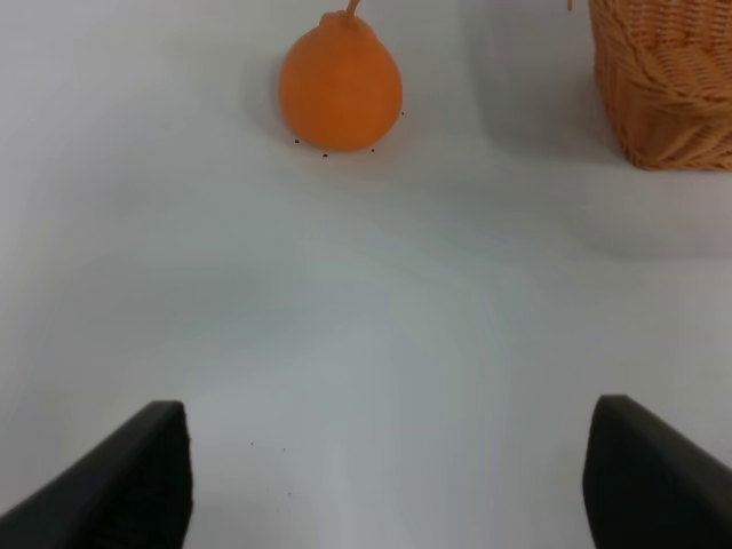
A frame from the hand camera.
<question>Are my finger tips less than 140 millimeters off from the orange? Write 1 for yes and 0 for no.</question>
<answer>0</answer>
